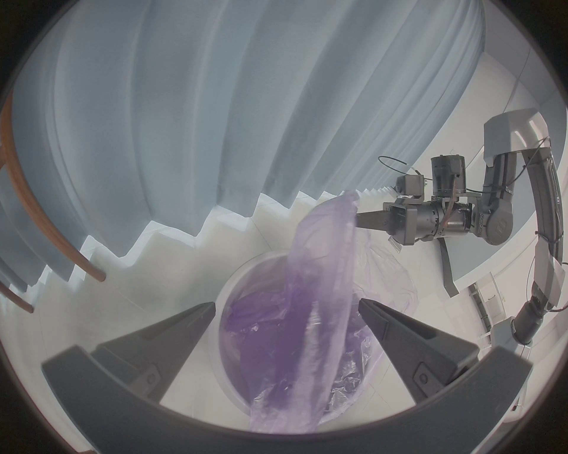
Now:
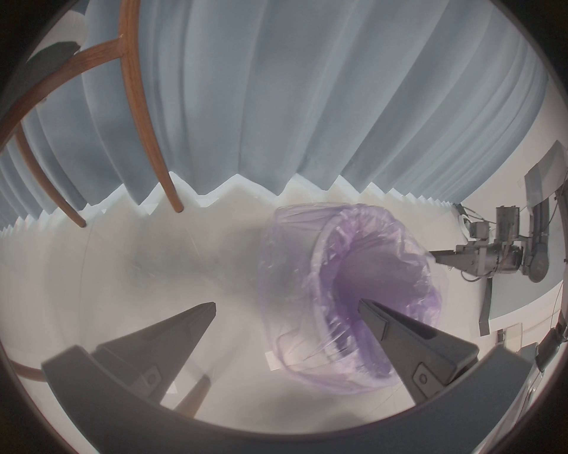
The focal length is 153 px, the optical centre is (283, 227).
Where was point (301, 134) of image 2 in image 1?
[198, 173]
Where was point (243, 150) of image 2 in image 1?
[150, 198]
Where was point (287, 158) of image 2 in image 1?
[191, 200]
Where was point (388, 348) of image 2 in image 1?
on the gripper
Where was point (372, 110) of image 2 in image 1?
[273, 126]
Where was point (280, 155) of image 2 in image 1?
[184, 198]
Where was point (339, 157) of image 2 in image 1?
[253, 182]
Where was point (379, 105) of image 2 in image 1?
[281, 119]
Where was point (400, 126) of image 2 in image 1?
[313, 133]
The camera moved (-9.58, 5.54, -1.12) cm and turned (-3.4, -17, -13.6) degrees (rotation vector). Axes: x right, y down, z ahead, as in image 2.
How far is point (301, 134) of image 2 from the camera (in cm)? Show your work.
Match in image 1: (198, 173)
Lens distortion: too large to triangulate
Estimated depth ~ 31.6 cm
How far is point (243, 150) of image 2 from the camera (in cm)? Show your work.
Match in image 1: (150, 198)
Lens distortion: too large to triangulate
Estimated depth ~ 40.3 cm
